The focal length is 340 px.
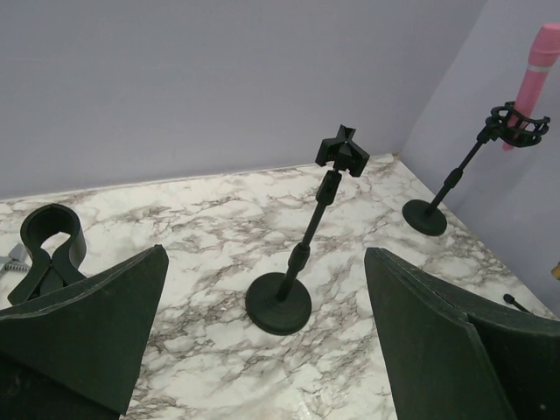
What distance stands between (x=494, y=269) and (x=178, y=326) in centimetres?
67.9

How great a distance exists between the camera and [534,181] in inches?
28.90

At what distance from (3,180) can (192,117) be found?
32.7 cm

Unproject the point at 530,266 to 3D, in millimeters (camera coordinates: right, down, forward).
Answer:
(563, 118, 768)

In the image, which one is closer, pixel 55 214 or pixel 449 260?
pixel 55 214

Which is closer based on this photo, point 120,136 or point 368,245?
point 120,136

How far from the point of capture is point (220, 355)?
48.4 centimetres

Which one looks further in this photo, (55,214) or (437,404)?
(55,214)

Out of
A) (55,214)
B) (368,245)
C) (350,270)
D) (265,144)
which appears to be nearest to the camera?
(55,214)

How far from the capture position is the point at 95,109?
54.8cm

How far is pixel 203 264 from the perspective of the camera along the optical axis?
58.3 centimetres

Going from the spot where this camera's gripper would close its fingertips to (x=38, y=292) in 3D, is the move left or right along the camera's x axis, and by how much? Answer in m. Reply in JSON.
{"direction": "left", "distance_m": 0.181}

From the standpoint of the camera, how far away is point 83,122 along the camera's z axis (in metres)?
0.554

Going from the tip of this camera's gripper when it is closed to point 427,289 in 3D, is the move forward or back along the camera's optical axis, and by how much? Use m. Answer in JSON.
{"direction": "back", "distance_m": 0.054}

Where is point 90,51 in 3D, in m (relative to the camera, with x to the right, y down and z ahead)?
(-0.275, -0.234, 0.487)

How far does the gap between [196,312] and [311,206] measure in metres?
0.349

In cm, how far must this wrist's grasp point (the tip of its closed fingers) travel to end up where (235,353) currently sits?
39.2

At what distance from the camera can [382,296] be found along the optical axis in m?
0.126

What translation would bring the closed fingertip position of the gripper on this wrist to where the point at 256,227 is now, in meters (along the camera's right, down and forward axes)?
(-0.044, 0.008, 0.523)

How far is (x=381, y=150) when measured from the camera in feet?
3.220

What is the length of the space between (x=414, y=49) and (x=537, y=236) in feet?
1.628

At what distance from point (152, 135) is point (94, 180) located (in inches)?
5.56

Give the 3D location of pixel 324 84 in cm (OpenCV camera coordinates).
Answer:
(8.8, -27.3, 71.9)

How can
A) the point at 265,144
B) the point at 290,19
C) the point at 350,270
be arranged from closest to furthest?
the point at 290,19
the point at 350,270
the point at 265,144

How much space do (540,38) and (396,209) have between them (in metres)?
0.412

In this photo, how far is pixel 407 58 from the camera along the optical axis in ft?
2.524

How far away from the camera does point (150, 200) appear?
0.655 meters
